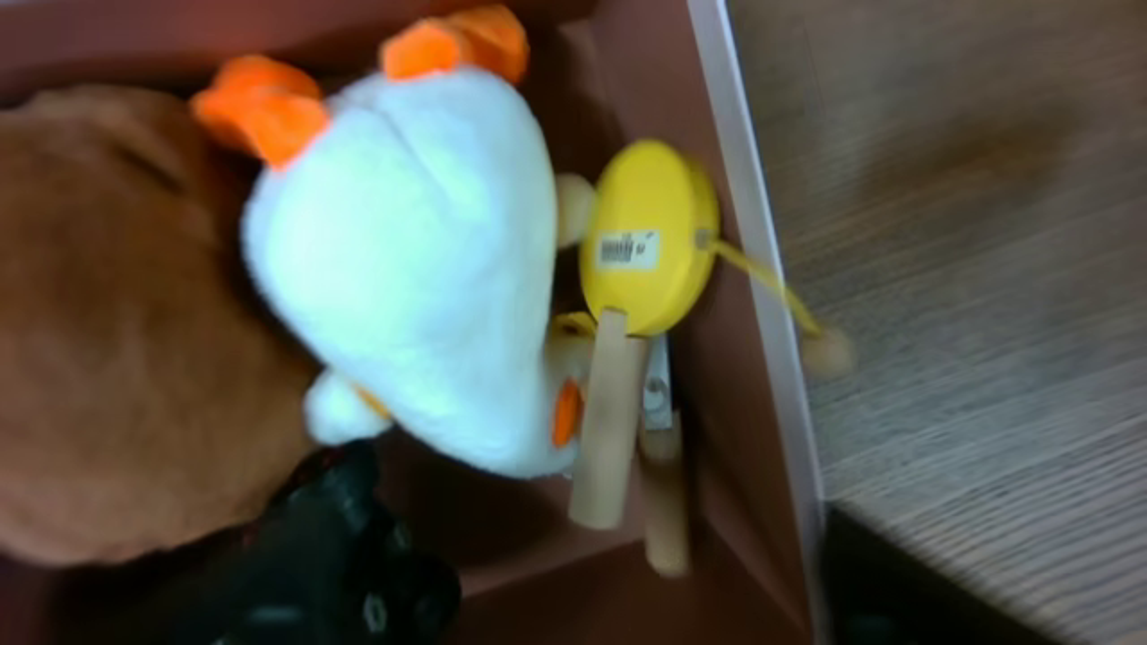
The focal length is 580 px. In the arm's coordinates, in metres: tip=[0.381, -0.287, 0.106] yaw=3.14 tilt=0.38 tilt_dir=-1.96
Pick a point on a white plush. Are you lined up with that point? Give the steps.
White plush: at (400, 226)
Spot straight below the gripper: (536, 423)
Offset right in the image ≈ -0.030 m
Offset up in the image ≈ 0.051 m
Image right, in the arm's axes = (cos(yaw), sin(yaw)) = (cos(3.14), sin(3.14)) = (-1.000, 0.002)
Image up, in the arm's axes = (-sin(yaw), cos(yaw)) = (-0.002, -1.000)
Move = offset right × image right + offset up × image up = -0.030 × (-1.000, 0.002) + 0.051 × (-0.002, -1.000) = (0.030, -0.051) m
Target = tip + move = (0.381, -0.287) + (0.030, -0.051) = (0.411, -0.338) m
Distance to move = √(0.030² + (-0.051)²) = 0.059 m
Lined up (within 0.02 m)? 0.059 ≥ 0.02, so no
